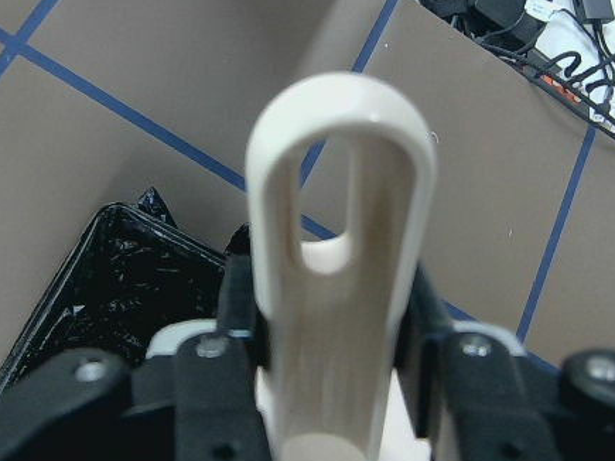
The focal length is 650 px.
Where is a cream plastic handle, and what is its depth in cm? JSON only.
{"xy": [331, 296], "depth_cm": 15.0}
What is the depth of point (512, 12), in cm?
74.9
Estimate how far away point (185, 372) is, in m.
0.102
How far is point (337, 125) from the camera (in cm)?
11.2
